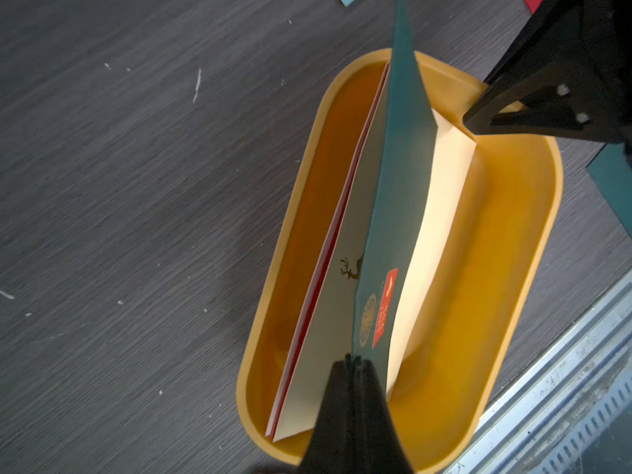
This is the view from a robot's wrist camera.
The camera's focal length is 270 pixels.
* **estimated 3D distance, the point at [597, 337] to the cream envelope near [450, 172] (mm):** 261
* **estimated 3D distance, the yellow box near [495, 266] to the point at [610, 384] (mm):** 248
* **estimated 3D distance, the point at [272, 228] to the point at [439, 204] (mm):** 132
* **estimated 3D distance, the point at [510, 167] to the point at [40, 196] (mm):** 332
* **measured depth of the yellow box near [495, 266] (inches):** 7.3
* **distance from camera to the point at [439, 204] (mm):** 193
